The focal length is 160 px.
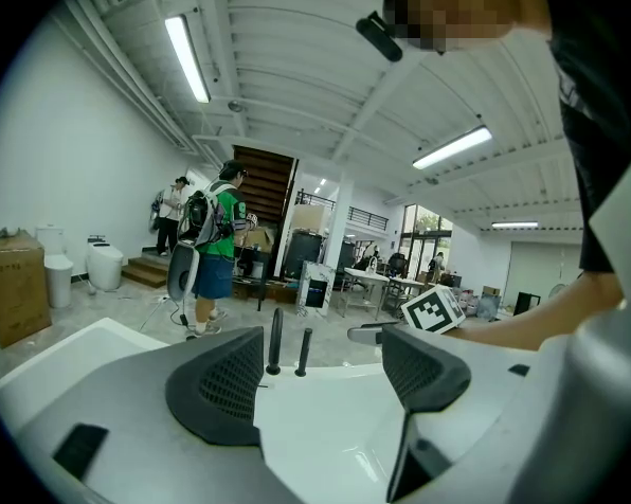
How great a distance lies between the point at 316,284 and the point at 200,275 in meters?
1.56

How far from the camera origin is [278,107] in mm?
1571

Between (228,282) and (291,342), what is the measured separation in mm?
964

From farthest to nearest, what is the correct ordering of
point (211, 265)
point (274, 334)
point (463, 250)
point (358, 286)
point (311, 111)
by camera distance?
point (463, 250) → point (358, 286) → point (311, 111) → point (211, 265) → point (274, 334)

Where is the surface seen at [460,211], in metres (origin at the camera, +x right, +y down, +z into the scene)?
(3.987, -1.134, 3.396)

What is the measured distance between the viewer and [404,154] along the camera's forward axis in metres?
2.21

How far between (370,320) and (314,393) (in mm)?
2500

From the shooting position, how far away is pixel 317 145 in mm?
2638

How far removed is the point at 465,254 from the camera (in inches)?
166.76

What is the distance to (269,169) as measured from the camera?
10.949ft

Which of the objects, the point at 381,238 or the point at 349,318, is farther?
the point at 381,238

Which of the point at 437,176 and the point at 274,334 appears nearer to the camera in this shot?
the point at 274,334

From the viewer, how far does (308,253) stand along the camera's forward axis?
300.3 cm

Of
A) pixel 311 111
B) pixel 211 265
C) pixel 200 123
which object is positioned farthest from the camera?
pixel 200 123

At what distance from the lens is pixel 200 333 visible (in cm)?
124.0

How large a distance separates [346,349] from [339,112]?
9.993 feet

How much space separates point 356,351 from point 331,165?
10.000 ft

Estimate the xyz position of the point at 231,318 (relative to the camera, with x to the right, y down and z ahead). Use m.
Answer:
(-1.051, 0.822, 1.792)

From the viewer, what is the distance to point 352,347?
5.642ft

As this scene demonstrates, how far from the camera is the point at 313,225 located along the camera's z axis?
13.932 ft

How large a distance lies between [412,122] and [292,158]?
7.675 feet

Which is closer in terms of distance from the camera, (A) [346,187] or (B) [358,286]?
(A) [346,187]

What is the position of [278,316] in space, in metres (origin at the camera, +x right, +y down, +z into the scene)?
(-0.094, 0.164, 0.390)
